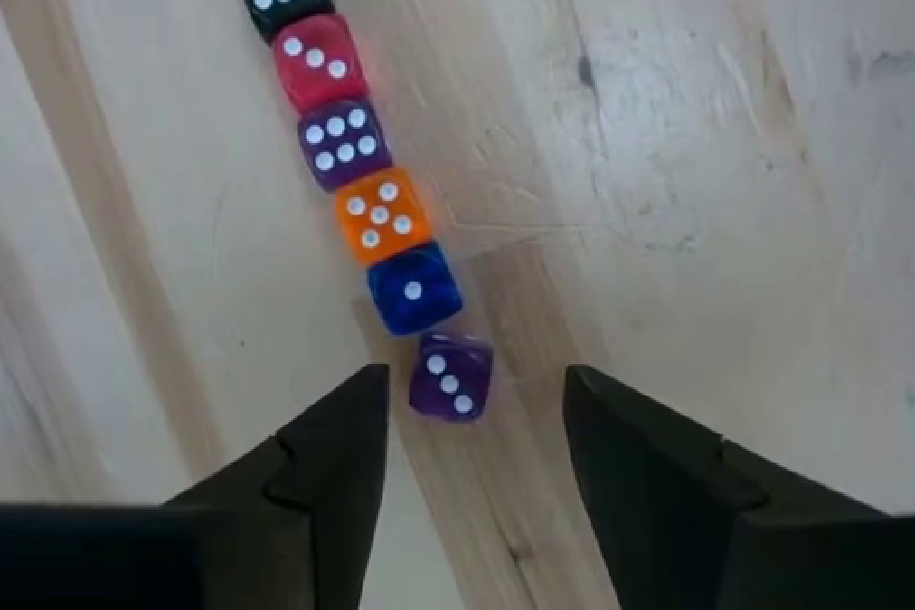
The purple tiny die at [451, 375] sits 0.8 centimeters from the gripper's fingertips.
